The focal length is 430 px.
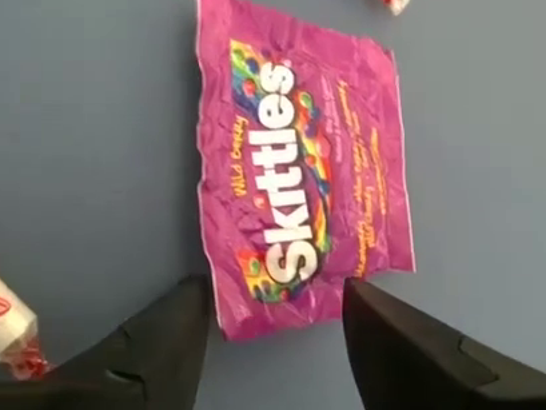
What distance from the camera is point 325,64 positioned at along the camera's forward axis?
4.92 inches

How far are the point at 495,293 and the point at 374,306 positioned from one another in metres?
0.10

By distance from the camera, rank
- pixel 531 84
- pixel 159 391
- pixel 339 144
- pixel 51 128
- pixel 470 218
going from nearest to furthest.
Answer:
pixel 159 391
pixel 51 128
pixel 339 144
pixel 470 218
pixel 531 84

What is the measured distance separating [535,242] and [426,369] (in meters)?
0.14

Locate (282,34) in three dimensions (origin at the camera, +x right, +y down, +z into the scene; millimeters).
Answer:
(2, -45, 117)

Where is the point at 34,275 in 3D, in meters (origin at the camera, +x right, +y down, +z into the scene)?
(-0.051, 0.015, 0.087)

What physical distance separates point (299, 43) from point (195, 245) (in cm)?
6.2

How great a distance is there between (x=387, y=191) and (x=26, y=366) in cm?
10.6

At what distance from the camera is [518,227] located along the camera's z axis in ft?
0.57

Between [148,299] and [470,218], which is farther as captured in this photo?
[470,218]

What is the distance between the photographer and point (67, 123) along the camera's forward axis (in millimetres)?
92

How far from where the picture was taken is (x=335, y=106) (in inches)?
4.95

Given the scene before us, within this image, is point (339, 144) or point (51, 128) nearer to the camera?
point (51, 128)

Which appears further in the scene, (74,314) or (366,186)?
(366,186)

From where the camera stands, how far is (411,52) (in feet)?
0.49

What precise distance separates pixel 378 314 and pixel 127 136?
0.220 feet

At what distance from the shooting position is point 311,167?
118 millimetres

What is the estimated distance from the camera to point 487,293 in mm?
162

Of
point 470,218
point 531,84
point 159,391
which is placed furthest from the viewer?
point 531,84

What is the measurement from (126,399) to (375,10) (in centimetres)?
13.4

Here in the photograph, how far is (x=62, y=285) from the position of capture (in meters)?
0.09

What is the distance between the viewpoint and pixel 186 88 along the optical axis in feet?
0.35

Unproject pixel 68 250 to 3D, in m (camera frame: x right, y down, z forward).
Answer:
(-0.045, 0.010, 0.091)
